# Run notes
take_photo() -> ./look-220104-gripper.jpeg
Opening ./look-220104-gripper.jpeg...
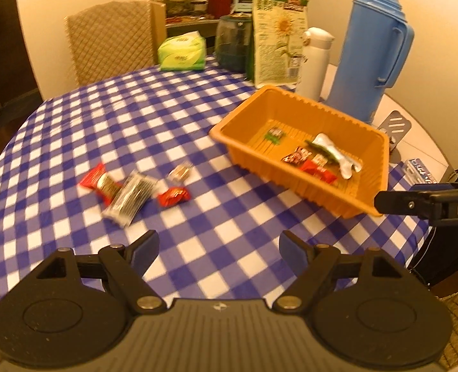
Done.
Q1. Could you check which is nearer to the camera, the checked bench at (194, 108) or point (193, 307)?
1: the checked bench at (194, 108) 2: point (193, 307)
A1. 2: point (193, 307)

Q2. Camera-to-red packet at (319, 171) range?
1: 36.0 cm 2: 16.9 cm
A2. 1: 36.0 cm

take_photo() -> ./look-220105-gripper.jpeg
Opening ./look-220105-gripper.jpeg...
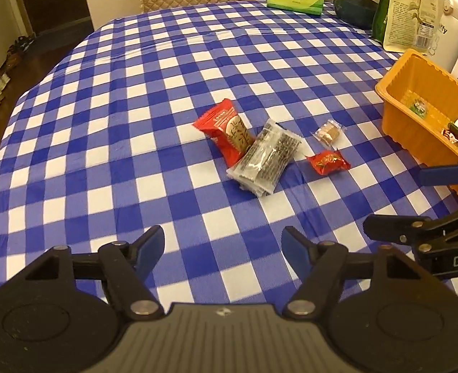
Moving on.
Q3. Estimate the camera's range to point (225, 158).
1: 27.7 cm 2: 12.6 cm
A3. 1: 27.7 cm

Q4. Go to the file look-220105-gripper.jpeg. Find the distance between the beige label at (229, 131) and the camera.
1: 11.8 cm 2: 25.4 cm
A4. 2: 25.4 cm

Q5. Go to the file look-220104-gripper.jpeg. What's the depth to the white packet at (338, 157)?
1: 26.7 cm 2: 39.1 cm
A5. 2: 39.1 cm

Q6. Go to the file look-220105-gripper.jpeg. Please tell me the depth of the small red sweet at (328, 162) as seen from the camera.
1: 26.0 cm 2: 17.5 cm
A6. 1: 26.0 cm

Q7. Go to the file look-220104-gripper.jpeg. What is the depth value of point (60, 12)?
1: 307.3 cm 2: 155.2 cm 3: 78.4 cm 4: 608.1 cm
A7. 3: 78.4 cm

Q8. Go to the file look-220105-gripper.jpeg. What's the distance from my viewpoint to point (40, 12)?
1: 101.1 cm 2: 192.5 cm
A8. 2: 192.5 cm

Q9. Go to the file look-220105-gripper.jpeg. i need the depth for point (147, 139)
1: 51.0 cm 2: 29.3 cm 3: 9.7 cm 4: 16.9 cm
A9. 2: 29.3 cm

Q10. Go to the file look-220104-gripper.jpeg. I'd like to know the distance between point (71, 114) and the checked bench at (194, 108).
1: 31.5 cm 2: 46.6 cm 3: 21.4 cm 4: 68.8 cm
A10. 1: 31.5 cm

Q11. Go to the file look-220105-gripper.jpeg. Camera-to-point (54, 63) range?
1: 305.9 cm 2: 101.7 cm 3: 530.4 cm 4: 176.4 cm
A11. 4: 176.4 cm

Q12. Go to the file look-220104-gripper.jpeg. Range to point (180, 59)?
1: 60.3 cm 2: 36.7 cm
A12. 1: 60.3 cm

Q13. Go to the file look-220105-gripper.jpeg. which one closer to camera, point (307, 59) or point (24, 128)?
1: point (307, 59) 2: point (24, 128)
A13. 2: point (24, 128)

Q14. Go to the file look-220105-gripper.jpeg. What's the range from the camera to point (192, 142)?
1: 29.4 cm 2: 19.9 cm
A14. 1: 29.4 cm

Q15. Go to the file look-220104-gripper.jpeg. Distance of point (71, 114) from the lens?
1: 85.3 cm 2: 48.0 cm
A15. 2: 48.0 cm

